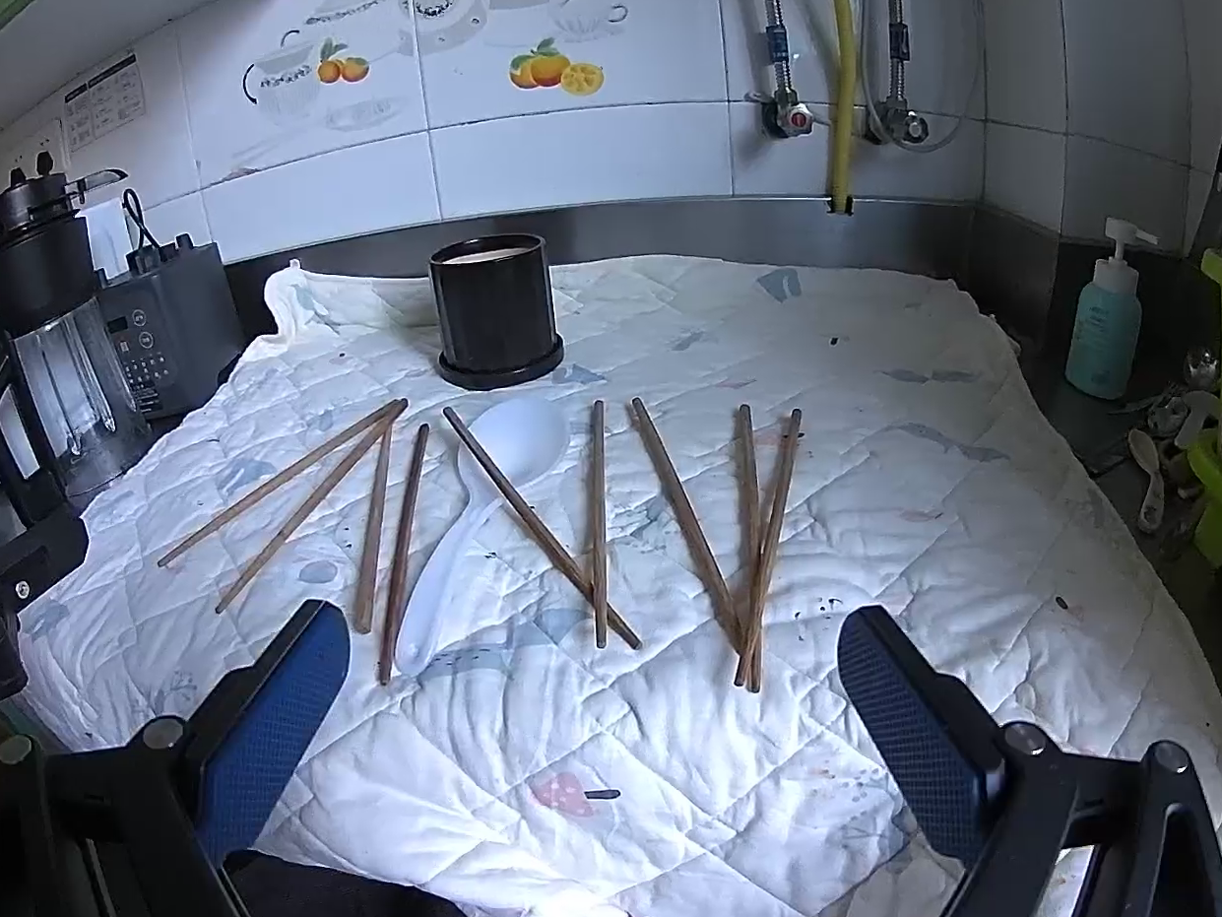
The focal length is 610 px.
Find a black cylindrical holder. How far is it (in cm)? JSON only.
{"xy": [495, 312], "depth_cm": 48.4}
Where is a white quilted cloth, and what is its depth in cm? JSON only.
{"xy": [932, 480], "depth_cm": 33.6}
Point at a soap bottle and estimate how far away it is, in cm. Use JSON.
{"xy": [1104, 317], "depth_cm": 38.7}
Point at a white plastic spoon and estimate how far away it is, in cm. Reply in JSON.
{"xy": [479, 509], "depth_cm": 35.8}
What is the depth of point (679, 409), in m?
0.446
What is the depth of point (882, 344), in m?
0.512
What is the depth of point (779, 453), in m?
0.380
